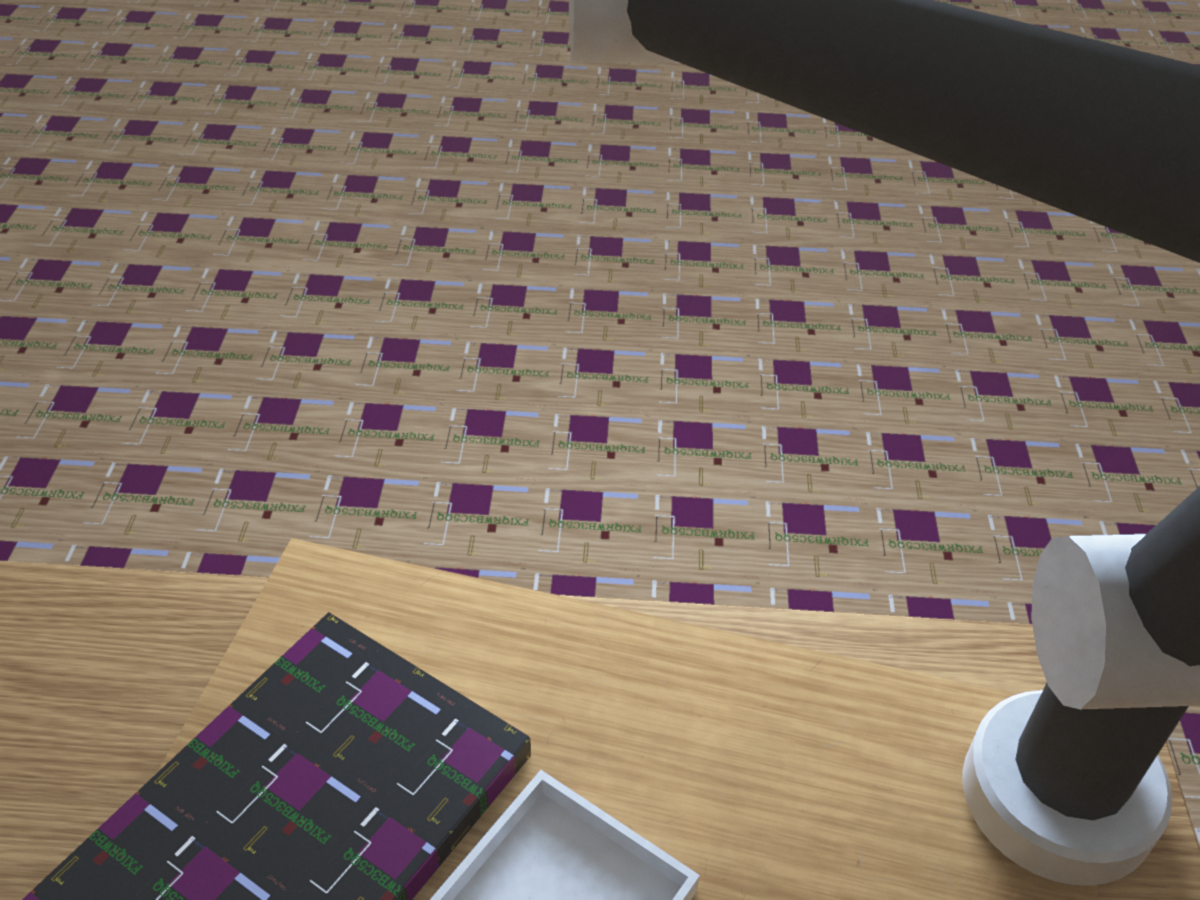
camera-nearest of the point at column 239, row 844 and the point at column 223, row 572 = The point at column 239, row 844.
the point at column 563, row 813 camera depth = 28.2 inches.
the point at column 375, row 803 depth from viewpoint = 27.4 inches.
viewer distance to the point at column 65, row 217 = 103.8 inches.
nearest pick (the point at column 70, row 369, the point at column 964, row 103) = The point at column 964, row 103.
measured distance the point at column 70, row 369 to the point at column 223, row 572 = 24.4 inches.
distance from the point at column 563, row 813 to the point at column 375, row 803 = 4.3 inches.
